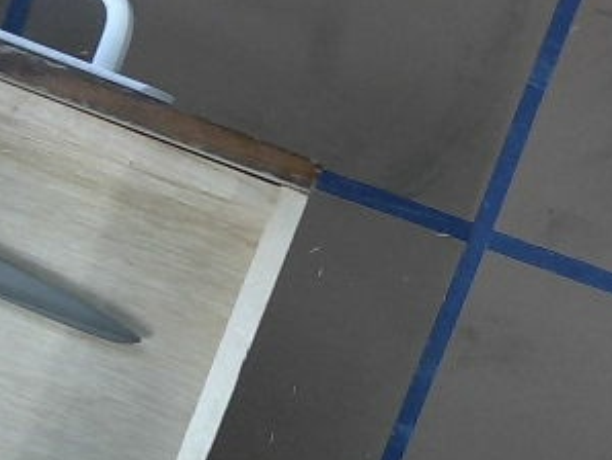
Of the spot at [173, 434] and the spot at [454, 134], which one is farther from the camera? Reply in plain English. Of the pair the spot at [454, 134] and the spot at [173, 434], the one farther out is the spot at [454, 134].
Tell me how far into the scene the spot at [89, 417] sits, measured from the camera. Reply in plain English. Relative to the camera, the spot at [89, 417] sits at a depth of 35.0 cm.
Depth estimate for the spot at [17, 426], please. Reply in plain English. The spot at [17, 426] sits 35.0 cm from the camera.
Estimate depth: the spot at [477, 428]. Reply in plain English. The scene depth at the spot at [477, 428] is 47.6 cm.
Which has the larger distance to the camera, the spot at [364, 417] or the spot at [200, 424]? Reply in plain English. Comparing the spot at [364, 417] with the spot at [200, 424], the object at greater depth is the spot at [364, 417].
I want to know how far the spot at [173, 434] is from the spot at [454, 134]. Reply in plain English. The Euclidean distance from the spot at [173, 434] to the spot at [454, 134] measures 19.8 cm.
